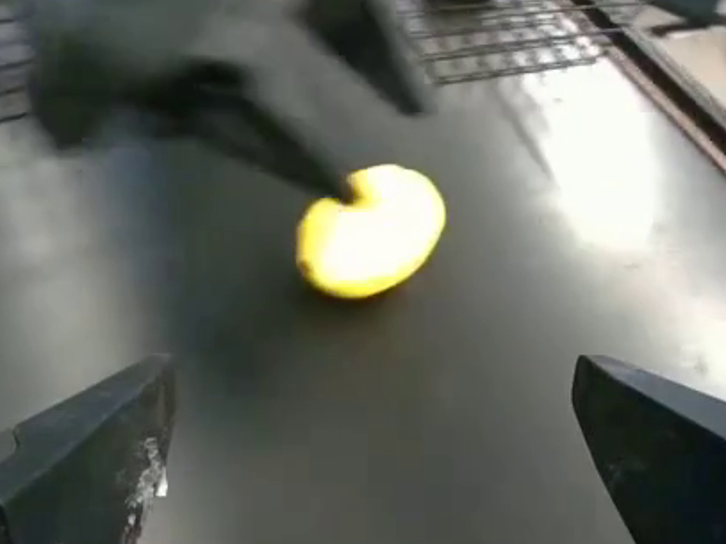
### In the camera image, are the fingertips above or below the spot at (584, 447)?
Above

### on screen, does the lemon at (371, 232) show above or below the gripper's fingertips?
Above

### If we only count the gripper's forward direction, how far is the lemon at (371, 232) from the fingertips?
About 20.1 centimeters

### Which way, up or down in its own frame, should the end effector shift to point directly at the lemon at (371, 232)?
Down

